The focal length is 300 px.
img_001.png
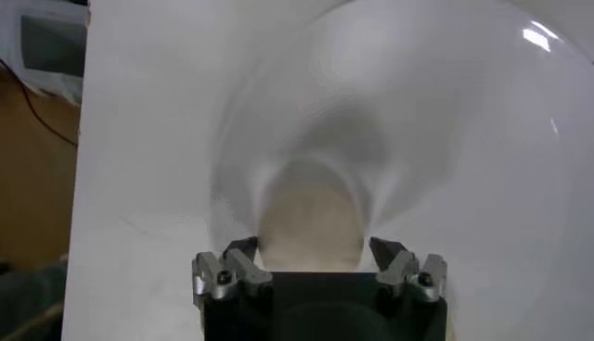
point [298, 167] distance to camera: 9.5 inches
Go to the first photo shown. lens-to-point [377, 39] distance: 8.8 inches
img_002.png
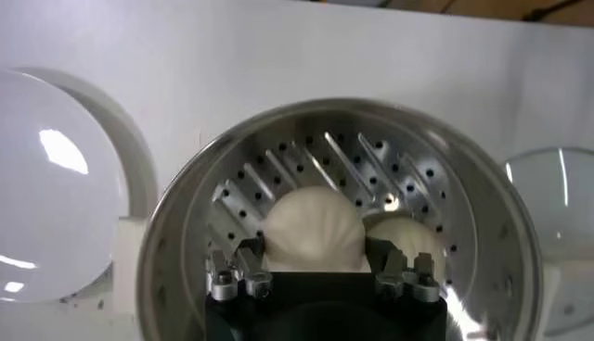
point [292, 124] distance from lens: 10.5 inches
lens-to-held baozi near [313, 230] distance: 8.6 inches
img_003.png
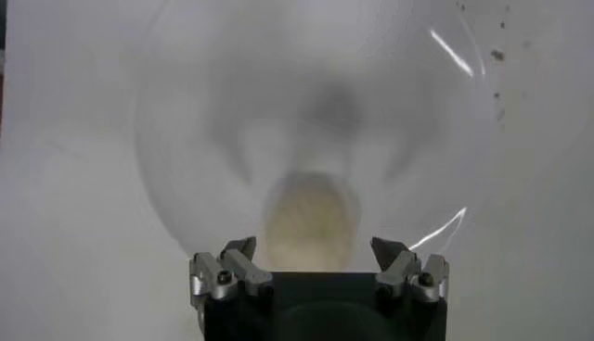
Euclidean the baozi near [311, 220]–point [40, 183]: 9.7 inches
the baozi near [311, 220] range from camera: 11.2 inches
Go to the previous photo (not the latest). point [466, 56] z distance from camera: 15.9 inches
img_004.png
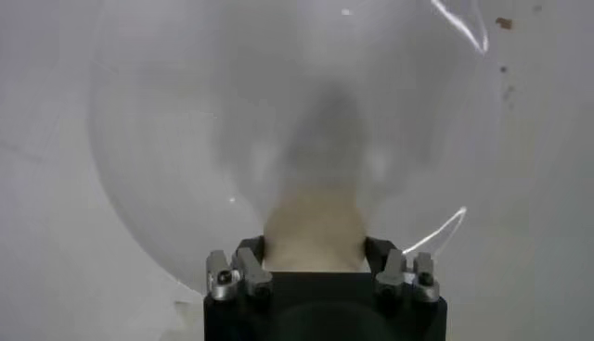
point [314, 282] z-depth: 6.3 inches
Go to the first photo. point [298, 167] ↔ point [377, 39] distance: 4.4 inches
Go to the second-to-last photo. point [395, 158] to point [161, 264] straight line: 9.5 inches
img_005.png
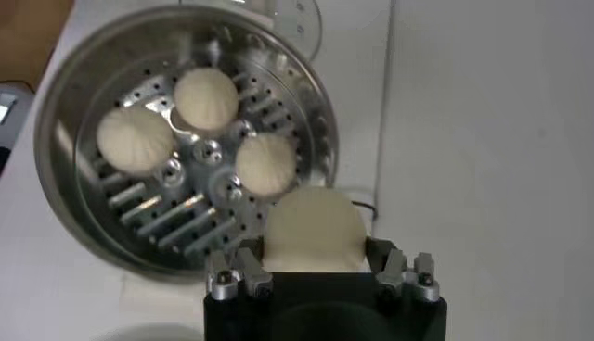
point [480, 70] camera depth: 29.1 inches
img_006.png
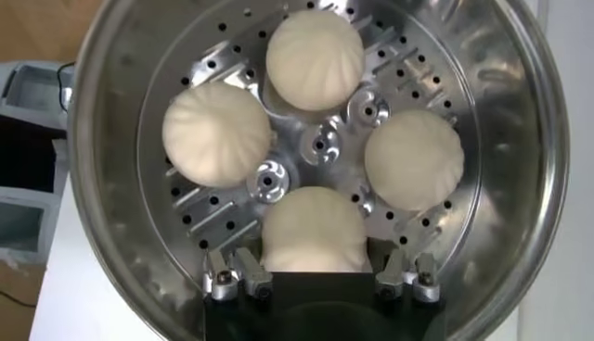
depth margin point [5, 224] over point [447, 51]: 21.5 inches
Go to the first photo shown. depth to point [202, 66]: 9.5 inches
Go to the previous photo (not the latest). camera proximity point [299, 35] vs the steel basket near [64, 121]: The steel basket near [64, 121]
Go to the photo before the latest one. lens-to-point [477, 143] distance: 27.1 inches
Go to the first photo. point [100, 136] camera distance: 9.7 inches
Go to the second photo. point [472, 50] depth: 15.9 inches
